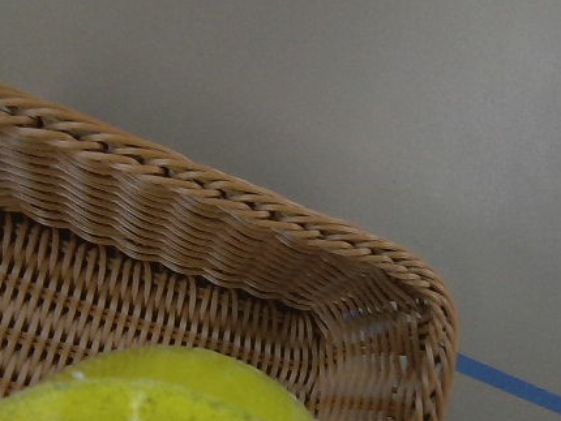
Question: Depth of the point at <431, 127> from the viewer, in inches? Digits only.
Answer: 14.2

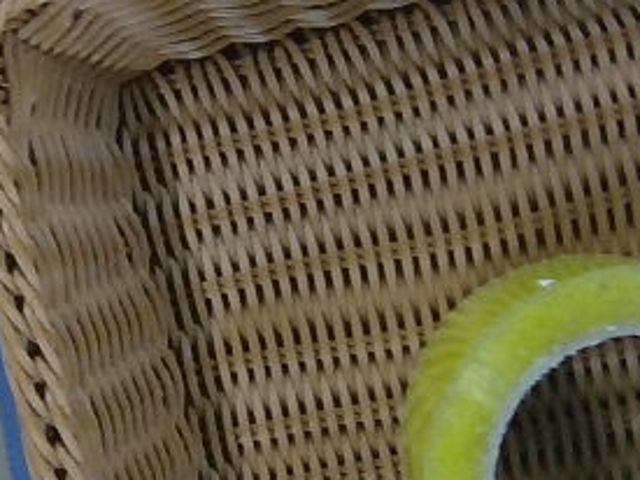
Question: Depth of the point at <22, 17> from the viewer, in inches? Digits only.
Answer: 10.8

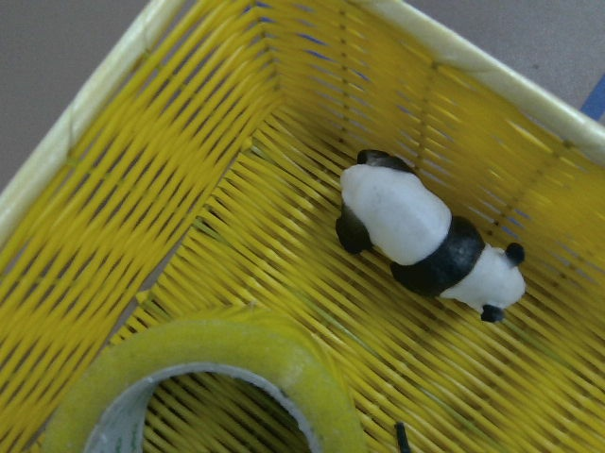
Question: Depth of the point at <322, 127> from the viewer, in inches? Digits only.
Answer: 8.0

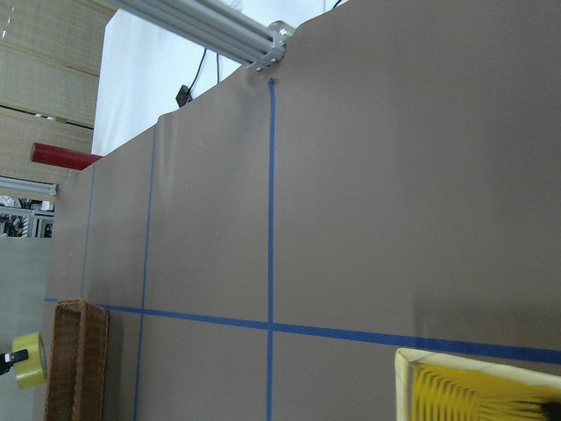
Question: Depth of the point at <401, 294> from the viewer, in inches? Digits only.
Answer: 15.8

